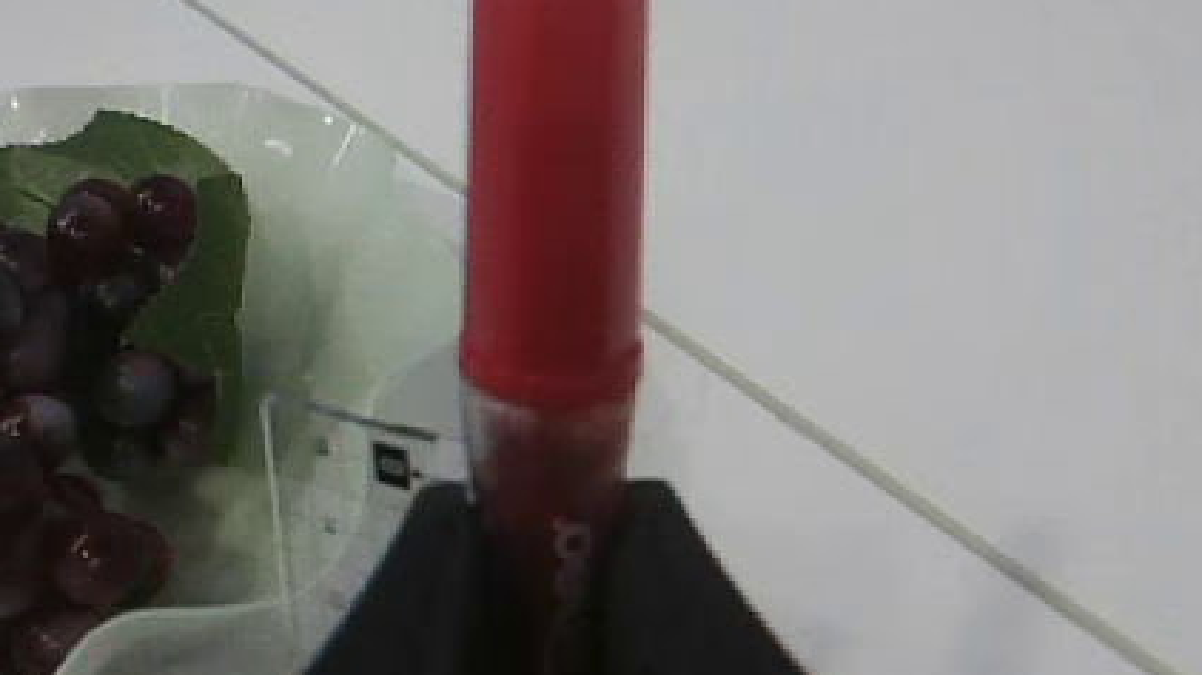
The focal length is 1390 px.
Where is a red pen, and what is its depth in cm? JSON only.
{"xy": [559, 7], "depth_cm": 9.6}
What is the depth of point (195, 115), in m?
0.401
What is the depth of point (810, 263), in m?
0.391
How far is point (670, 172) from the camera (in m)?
0.433
